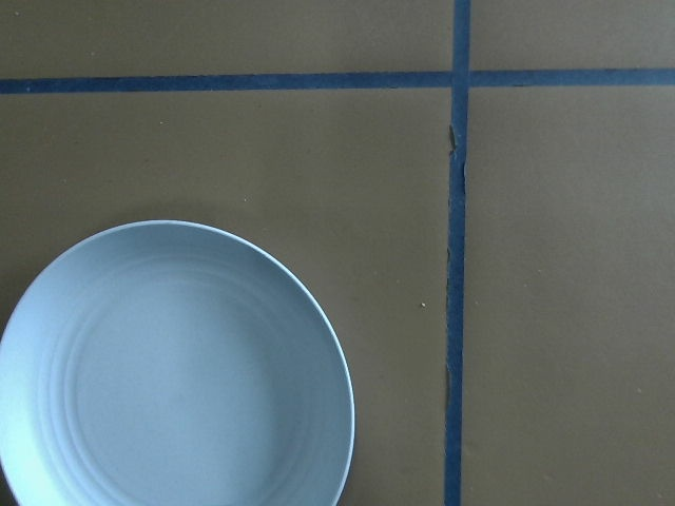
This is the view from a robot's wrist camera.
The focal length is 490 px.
> What's the range from the camera to pixel <488, 36>? A rough figure will do. Spell it out.
Thirty centimetres.
> what's the real distance pixel <595, 363> to pixel <488, 36>
A rough figure will do. Spell it out.
Twenty-one centimetres.
> How far is pixel <300, 95> away from pixel <185, 191>? A rough figure will do. Spell it out.
Ten centimetres.
